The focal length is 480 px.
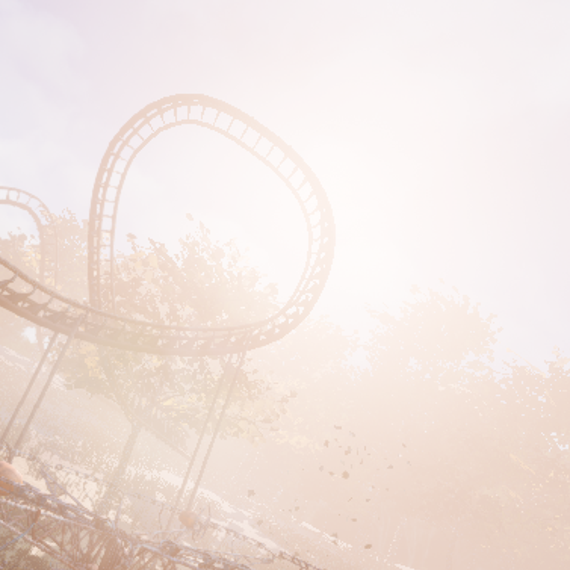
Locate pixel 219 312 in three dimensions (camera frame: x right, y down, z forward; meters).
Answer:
(-4.45, 1.96, 31.68)

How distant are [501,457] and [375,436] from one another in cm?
1505

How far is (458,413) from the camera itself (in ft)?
212

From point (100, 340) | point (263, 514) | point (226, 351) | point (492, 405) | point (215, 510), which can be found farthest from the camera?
point (492, 405)

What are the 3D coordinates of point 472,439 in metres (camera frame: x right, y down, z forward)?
(21.57, 18.45, 58.27)

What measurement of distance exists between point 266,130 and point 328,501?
2189 inches

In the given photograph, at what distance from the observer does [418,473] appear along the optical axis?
196ft

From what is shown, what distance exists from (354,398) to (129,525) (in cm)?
4523

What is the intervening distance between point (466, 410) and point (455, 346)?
10213mm

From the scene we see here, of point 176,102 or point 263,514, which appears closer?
point 176,102

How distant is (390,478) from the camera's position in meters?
66.6

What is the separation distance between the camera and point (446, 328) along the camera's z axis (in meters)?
74.8

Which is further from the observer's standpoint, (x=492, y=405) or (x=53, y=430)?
(x=492, y=405)

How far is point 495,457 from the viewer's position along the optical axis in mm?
57689

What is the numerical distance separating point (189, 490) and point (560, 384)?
1877 inches

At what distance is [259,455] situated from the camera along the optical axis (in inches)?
2510

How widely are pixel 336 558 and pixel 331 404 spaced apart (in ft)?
60.6

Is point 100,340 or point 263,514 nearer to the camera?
point 100,340

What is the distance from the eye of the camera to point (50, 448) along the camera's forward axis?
38466mm

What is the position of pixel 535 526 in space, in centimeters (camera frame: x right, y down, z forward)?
(2788, 2760, 5597)

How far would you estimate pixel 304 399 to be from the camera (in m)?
61.5

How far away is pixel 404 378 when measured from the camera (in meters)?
77.7

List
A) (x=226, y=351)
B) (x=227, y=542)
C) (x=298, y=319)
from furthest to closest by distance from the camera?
(x=227, y=542), (x=298, y=319), (x=226, y=351)
